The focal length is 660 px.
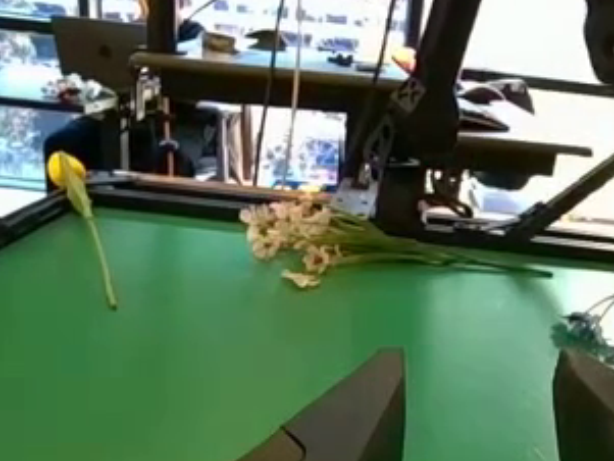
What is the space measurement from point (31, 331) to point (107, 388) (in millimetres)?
103

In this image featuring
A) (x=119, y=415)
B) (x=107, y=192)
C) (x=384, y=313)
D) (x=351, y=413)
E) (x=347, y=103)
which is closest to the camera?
(x=351, y=413)

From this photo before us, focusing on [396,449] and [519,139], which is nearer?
[396,449]

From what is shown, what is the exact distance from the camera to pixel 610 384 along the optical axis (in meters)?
0.083

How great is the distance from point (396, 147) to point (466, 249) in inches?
5.82

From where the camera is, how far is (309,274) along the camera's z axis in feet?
2.153

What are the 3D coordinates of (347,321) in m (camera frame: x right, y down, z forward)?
(0.036, 0.077, 0.561)

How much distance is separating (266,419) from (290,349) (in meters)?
0.092

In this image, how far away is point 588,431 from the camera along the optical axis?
0.081 m

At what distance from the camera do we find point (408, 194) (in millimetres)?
755

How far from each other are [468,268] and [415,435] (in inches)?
12.94

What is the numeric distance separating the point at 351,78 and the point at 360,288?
1.916 feet

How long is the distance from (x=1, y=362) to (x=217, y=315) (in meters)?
0.156

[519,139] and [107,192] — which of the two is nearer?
[107,192]

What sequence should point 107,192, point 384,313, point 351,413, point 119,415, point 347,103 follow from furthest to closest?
1. point 347,103
2. point 107,192
3. point 384,313
4. point 119,415
5. point 351,413

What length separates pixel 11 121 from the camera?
10.639 ft

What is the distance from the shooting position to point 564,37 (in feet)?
10.476

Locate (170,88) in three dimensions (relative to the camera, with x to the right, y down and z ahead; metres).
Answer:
(-0.218, -0.232, 1.153)

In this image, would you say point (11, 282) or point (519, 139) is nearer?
point (11, 282)

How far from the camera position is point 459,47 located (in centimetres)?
65.8

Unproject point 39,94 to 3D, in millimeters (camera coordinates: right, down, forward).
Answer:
(-782, -403, 2155)

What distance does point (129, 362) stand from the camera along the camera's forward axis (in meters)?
0.483

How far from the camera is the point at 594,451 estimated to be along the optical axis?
0.079 metres
